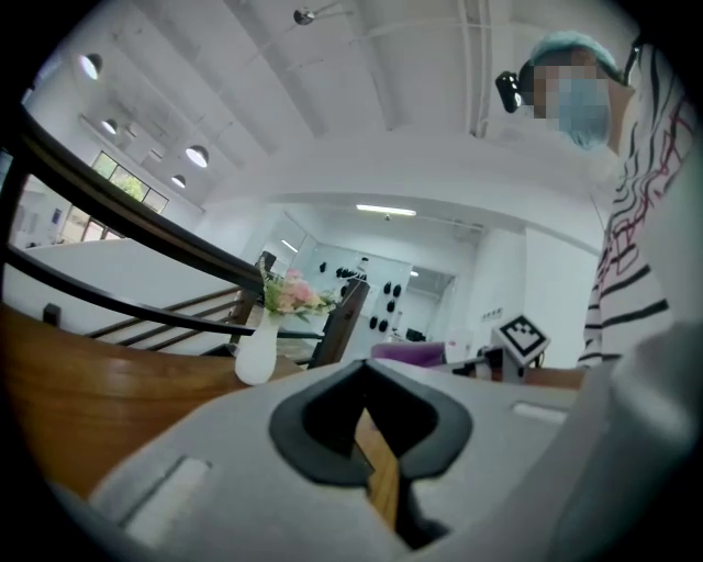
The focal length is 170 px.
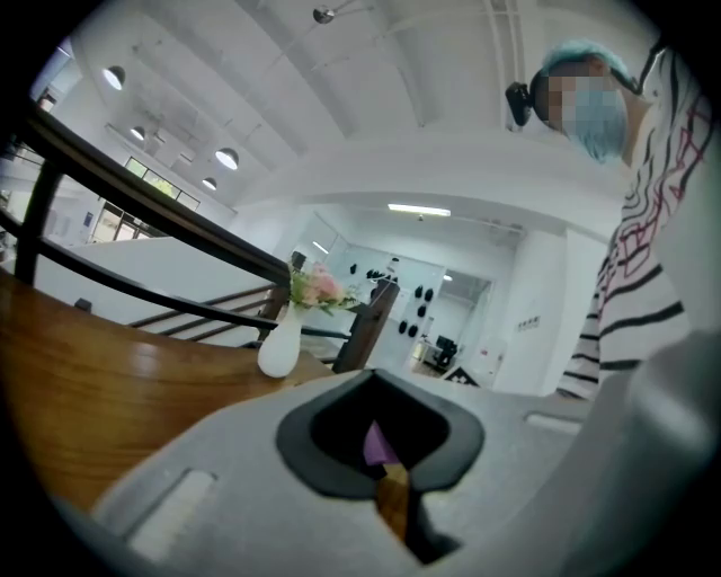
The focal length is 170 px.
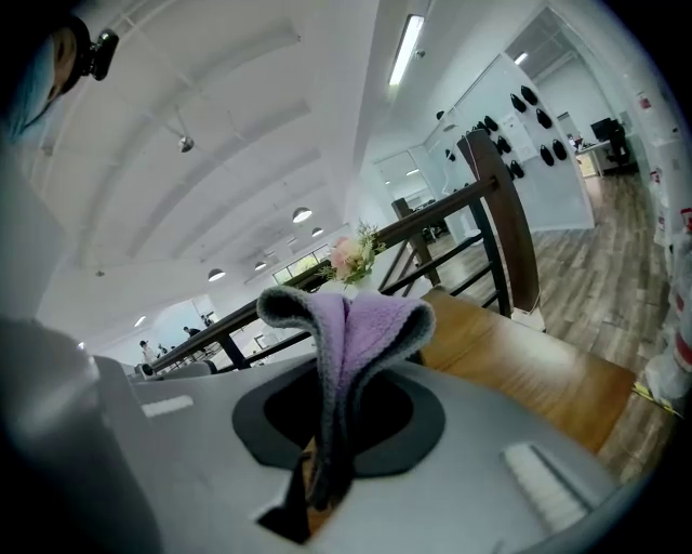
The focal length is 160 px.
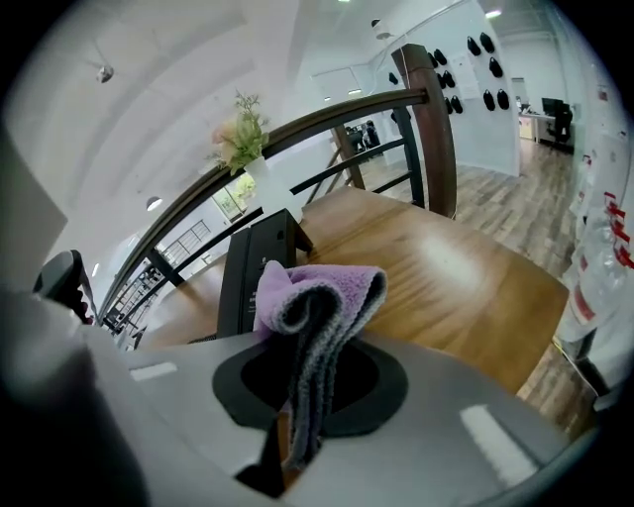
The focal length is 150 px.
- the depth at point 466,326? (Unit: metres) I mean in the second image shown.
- 3.51 m.
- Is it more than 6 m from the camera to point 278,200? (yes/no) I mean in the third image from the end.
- No.
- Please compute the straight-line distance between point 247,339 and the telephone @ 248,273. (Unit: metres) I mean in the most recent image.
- 0.13 m.
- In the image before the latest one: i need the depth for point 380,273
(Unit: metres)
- 2.27 m.
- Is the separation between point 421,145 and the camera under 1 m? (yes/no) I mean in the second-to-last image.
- No.
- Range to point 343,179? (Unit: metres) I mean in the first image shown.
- 2.14 m.
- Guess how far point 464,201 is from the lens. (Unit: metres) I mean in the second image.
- 1.55 m.
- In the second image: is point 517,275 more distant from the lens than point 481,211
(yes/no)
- Yes.
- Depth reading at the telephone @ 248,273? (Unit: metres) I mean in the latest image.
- 0.19 m.
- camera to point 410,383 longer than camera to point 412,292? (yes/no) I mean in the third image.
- No.
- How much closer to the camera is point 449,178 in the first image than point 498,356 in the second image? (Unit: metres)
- 0.52 m.
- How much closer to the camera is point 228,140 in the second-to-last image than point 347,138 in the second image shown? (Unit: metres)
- 0.57 m.
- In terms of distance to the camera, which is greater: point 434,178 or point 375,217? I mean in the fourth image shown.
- Point 434,178.
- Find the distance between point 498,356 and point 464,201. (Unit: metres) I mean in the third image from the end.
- 2.31 m.
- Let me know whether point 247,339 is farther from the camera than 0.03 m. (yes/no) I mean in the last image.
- Yes.
